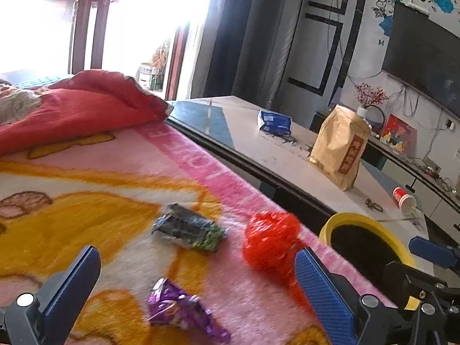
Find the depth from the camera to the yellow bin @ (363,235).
From the lens, the yellow bin @ (363,235) is about 45.6 centimeters away.

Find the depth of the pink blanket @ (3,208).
From the lens, the pink blanket @ (3,208) is about 22.4 centimeters away.

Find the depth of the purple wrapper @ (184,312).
From the lens, the purple wrapper @ (184,312) is about 15.4 centimeters away.

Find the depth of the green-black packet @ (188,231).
From the lens, the green-black packet @ (188,231) is about 25.1 centimeters away.

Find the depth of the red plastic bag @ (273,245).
From the lens, the red plastic bag @ (273,245) is about 22.3 centimeters away.

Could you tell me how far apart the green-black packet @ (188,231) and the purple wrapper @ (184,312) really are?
The direct distance between the green-black packet @ (188,231) and the purple wrapper @ (184,312) works out to 10.5 centimeters.

